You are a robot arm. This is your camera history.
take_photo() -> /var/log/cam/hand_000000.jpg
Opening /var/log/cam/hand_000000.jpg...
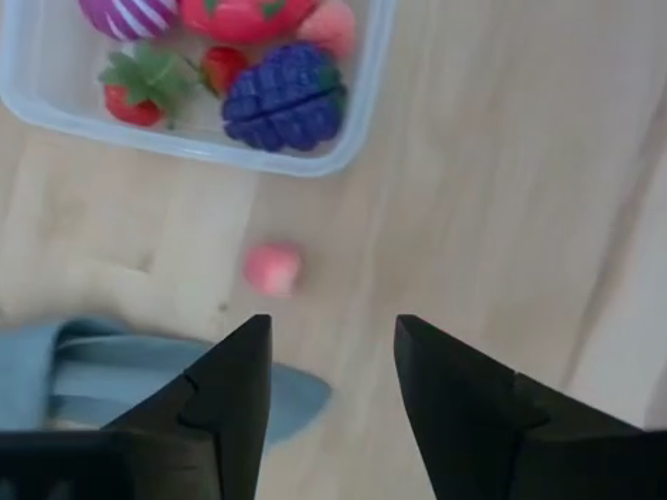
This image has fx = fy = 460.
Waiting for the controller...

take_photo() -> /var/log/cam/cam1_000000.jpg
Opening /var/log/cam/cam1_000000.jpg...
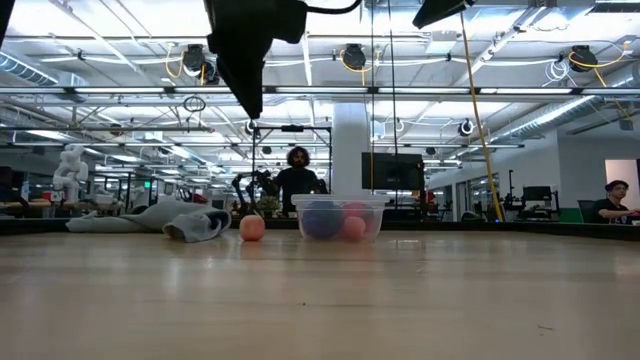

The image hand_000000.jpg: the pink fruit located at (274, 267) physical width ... 0.033 metres.
